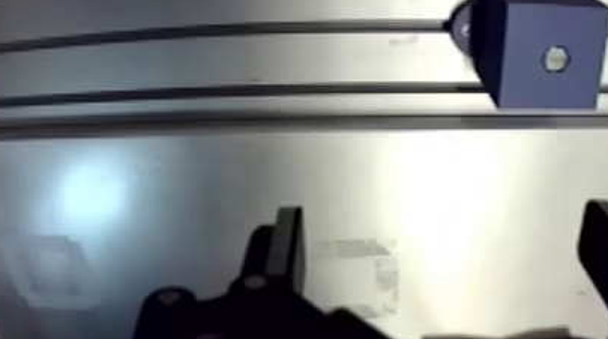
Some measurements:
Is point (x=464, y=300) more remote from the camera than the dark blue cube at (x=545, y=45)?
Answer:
yes
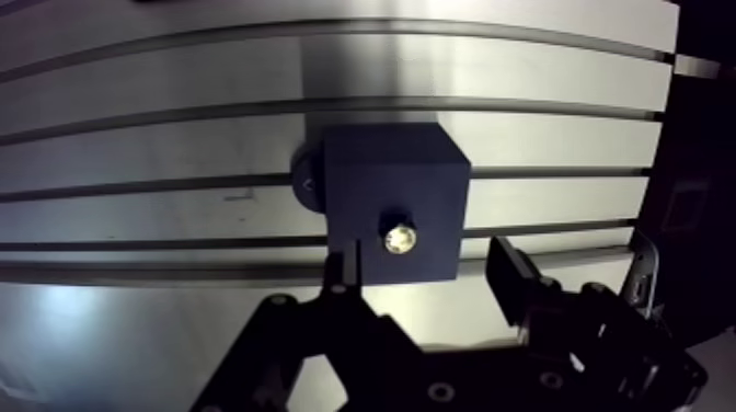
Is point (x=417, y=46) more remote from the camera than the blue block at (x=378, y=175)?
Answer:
yes
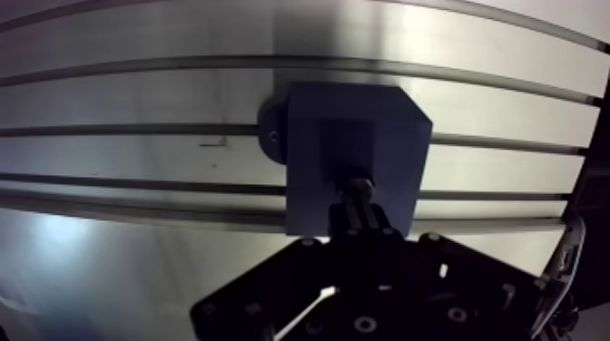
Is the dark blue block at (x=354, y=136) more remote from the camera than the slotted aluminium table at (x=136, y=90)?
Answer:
no
